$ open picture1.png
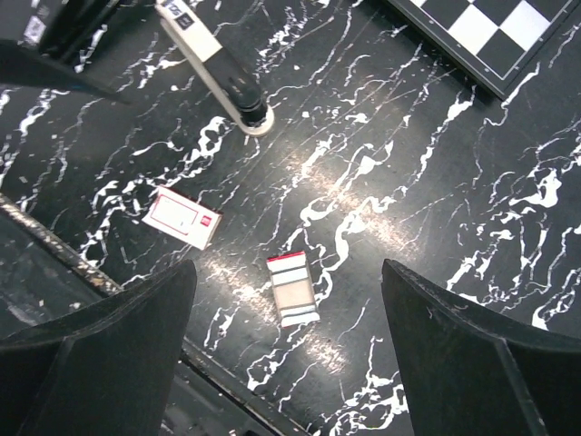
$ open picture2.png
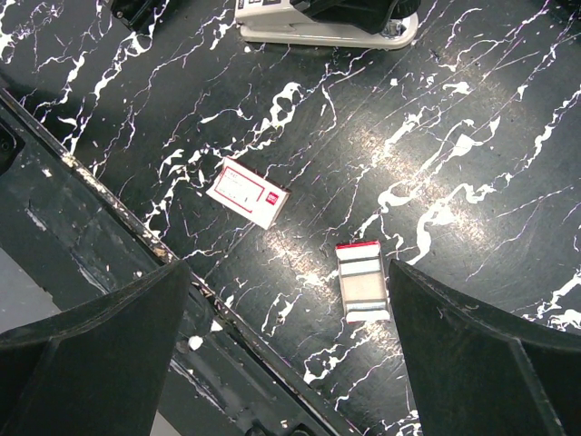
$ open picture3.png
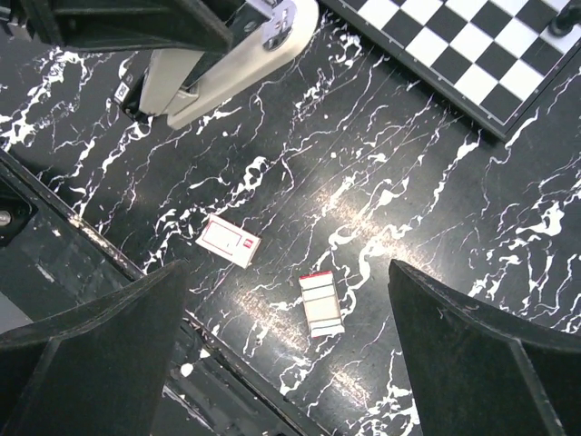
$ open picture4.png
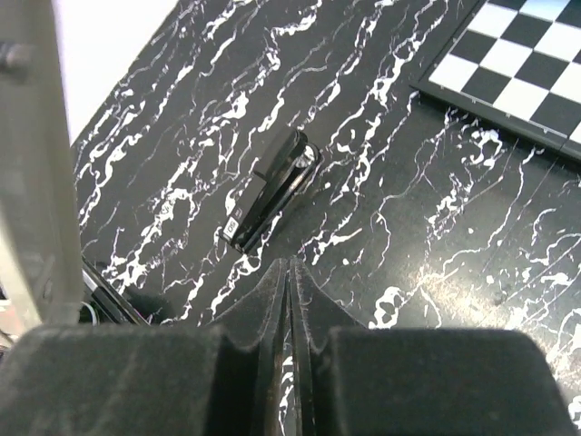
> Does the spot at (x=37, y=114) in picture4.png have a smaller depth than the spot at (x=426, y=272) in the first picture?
yes
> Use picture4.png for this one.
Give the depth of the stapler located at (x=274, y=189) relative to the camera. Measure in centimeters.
39.5 cm
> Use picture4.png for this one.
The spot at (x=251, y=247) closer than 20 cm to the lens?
no
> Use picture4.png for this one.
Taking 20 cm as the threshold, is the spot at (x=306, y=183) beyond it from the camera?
yes
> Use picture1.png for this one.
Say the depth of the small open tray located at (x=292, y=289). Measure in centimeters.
35.6 cm
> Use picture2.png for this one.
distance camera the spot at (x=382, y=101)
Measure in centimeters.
31.0 cm
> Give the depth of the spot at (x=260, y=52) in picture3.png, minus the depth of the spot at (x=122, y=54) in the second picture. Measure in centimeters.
-14.6 cm
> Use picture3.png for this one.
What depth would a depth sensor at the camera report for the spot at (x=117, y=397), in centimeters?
9.0 cm
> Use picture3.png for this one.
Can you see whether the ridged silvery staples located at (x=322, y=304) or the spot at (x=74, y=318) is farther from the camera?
the ridged silvery staples located at (x=322, y=304)
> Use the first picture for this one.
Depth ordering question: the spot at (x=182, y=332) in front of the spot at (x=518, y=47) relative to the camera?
yes
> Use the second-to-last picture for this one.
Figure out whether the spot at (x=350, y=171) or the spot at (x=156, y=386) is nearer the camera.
the spot at (x=156, y=386)
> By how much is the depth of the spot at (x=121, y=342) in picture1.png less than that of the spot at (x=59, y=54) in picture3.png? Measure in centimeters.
38.3 cm
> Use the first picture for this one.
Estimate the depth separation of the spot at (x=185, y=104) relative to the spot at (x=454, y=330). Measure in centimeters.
27.7 cm
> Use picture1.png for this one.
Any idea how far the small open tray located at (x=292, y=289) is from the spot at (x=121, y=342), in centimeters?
27.6 cm
